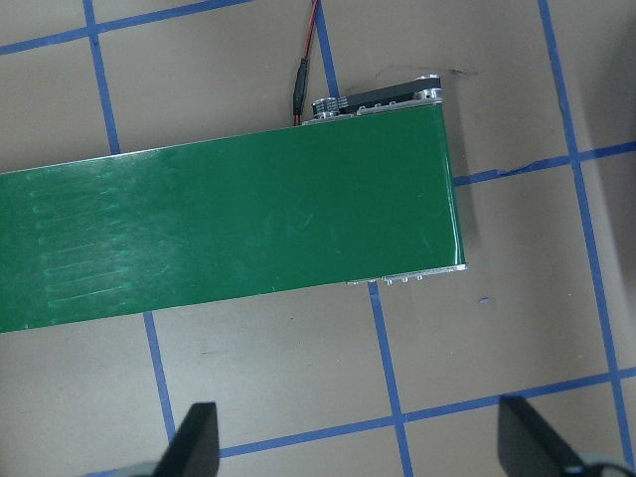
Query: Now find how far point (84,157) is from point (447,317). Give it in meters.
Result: 0.425 meters.
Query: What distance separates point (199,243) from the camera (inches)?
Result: 16.7 inches.
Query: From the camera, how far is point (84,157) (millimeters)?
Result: 493 millimeters.
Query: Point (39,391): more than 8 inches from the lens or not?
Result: Yes.
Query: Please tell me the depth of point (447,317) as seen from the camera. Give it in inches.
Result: 19.4 inches.
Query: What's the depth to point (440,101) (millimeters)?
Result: 420 millimeters.
